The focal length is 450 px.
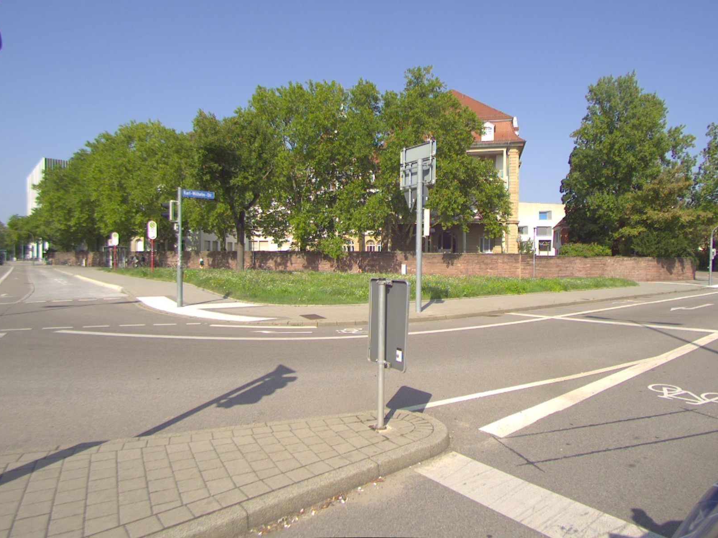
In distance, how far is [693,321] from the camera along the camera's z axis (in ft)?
39.3

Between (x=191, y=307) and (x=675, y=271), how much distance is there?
47767 mm

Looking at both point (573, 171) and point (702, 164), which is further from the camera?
point (573, 171)

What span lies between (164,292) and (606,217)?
63536mm

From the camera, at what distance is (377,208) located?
125ft

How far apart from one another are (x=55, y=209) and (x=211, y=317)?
184 feet

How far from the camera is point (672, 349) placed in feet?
26.1

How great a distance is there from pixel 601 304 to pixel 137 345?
664 inches

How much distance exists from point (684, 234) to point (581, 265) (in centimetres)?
1080

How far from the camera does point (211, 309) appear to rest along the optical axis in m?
13.1

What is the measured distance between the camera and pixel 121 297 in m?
15.4

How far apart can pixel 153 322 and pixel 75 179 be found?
193ft

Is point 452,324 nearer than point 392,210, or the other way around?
point 452,324

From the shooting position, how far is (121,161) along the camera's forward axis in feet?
175

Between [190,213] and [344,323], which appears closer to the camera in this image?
[344,323]

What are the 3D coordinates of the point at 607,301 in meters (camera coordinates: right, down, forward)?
(10.68, 1.36, 18.85)

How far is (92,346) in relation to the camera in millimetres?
7724

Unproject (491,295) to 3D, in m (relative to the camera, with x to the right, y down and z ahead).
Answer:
(5.80, 1.12, 19.32)

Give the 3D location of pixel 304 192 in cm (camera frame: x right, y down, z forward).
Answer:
(-633, -864, 5224)

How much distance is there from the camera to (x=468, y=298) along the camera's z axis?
58.4ft

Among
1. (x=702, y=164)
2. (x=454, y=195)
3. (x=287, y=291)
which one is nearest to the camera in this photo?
(x=287, y=291)

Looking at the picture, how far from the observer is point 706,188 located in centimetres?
4436

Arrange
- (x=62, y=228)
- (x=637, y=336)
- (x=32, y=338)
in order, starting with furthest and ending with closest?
(x=62, y=228) → (x=637, y=336) → (x=32, y=338)
